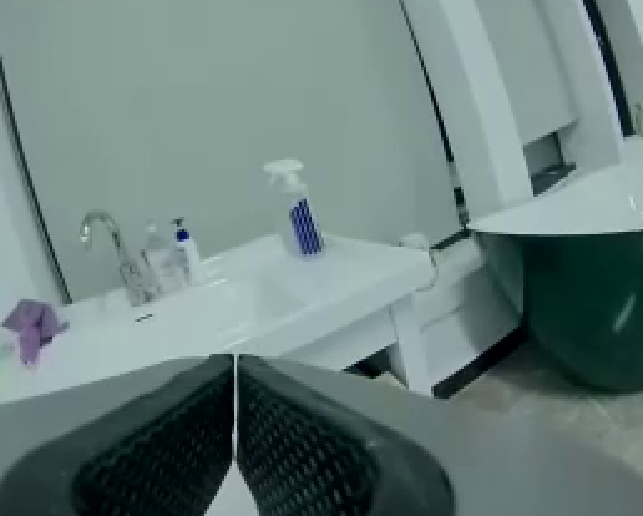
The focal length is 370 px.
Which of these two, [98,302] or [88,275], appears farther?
[88,275]

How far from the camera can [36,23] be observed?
81.2 cm

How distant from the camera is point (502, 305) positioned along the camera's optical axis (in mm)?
1489

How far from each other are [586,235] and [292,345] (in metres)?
0.694

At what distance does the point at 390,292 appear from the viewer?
0.635m

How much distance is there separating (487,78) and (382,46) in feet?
1.426

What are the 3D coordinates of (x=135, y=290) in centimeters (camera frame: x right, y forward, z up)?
(-44.9, 86.4, -9.3)

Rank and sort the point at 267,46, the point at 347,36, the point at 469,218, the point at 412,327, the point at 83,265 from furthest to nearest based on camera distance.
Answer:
the point at 469,218
the point at 347,36
the point at 267,46
the point at 83,265
the point at 412,327

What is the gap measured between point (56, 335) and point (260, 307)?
0.538 metres

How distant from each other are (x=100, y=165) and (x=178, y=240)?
406 millimetres

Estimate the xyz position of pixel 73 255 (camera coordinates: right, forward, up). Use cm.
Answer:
(-74.6, 100.1, -1.9)

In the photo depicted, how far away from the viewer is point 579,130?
1900mm

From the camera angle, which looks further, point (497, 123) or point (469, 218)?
point (469, 218)

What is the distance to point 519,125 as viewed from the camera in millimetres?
1700

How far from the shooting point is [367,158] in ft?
4.554

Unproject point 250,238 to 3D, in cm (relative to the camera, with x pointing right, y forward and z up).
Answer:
(-23.3, 123.7, 6.2)

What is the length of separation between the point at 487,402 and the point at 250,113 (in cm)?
131.1

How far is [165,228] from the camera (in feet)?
3.647

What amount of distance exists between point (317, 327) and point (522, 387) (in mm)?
1127

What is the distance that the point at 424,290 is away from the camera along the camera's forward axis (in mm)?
1356

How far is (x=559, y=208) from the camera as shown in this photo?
4.340 ft

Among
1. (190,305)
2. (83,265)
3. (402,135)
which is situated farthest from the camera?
(402,135)

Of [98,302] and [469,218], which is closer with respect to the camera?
[98,302]
